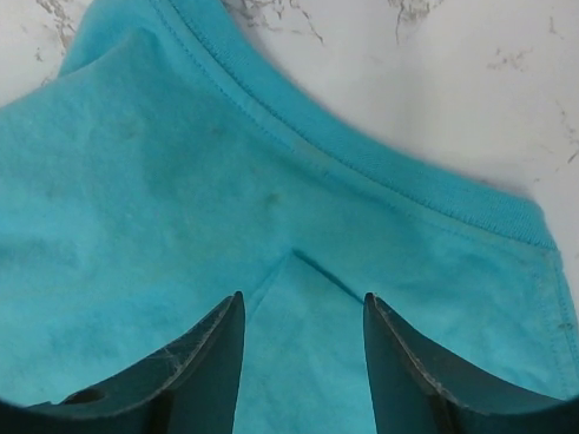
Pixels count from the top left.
> To remove the ribbed neckband from the shot by discarding one half, right or left, which half goes?
Right
> Swinging the camera right or left: which one points it more at the ribbed neckband?
Right
